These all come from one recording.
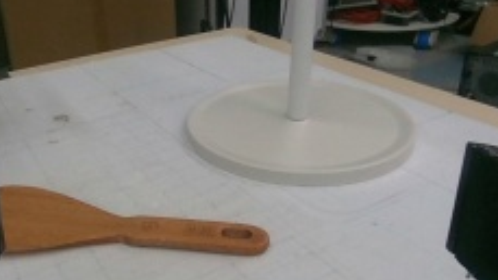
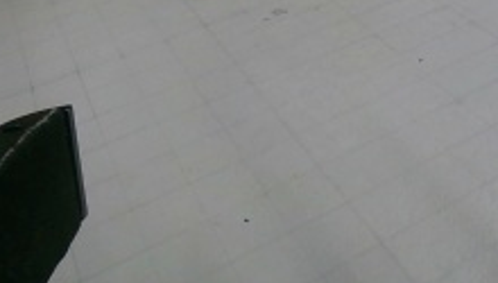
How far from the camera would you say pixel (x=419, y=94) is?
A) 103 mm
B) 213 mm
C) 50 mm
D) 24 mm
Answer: B) 213 mm
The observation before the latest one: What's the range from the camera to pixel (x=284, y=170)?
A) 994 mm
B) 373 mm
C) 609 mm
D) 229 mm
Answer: B) 373 mm
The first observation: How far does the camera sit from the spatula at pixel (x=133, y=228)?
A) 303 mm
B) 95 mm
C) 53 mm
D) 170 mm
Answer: A) 303 mm
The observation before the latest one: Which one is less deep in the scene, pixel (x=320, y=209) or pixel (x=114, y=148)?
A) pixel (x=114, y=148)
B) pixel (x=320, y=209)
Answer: B) pixel (x=320, y=209)
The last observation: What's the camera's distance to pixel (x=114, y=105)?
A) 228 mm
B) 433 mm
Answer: A) 228 mm
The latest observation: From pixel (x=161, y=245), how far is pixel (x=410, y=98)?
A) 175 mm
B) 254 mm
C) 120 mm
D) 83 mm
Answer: C) 120 mm
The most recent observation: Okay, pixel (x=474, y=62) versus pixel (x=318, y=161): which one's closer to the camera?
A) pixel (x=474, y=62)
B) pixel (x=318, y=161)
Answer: B) pixel (x=318, y=161)
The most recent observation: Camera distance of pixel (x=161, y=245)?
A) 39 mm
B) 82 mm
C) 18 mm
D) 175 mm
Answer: D) 175 mm
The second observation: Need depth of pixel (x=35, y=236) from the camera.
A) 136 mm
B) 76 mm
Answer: B) 76 mm
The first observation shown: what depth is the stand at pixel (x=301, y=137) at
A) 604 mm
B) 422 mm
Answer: B) 422 mm
